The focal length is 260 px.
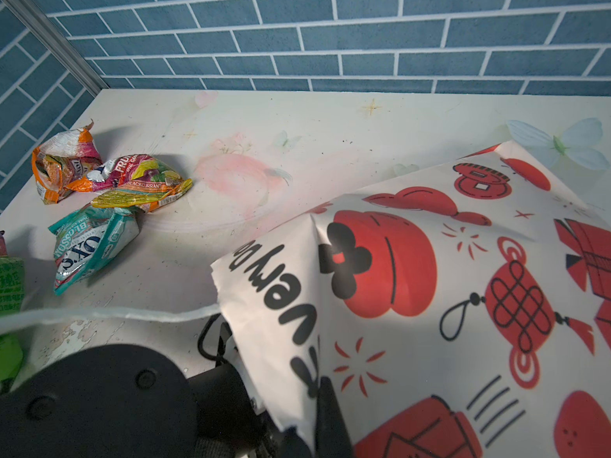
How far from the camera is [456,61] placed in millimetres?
390

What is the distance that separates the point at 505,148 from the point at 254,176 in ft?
1.031

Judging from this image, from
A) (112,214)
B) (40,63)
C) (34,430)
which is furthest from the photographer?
(40,63)

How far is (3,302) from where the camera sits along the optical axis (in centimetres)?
33.5

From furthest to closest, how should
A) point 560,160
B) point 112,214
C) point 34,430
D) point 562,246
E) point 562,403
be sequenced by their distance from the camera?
point 112,214
point 560,160
point 562,246
point 562,403
point 34,430

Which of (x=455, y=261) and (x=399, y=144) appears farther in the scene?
(x=399, y=144)

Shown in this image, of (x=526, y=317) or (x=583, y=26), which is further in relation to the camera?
(x=583, y=26)

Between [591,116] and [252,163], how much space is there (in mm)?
464

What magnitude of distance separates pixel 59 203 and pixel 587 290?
704mm

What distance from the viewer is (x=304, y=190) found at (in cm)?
38.4

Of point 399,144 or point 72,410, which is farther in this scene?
point 399,144

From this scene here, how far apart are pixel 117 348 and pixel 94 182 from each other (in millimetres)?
402

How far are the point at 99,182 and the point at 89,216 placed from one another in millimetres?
55

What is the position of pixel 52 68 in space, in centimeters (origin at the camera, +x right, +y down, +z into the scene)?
(-54.8, -32.5, 60.5)

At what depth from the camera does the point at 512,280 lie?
133 mm

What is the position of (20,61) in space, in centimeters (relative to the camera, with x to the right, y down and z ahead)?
(-56.7, -31.3, 55.9)

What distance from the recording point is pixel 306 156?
1.350ft

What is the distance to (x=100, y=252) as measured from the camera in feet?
1.144

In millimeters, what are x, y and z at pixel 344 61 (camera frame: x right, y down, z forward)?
(66, -256, 442)

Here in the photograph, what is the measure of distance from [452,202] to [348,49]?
14.14 inches

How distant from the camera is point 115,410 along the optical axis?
0.233 ft

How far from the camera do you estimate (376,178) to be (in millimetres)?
366

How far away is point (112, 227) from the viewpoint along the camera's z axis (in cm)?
35.4
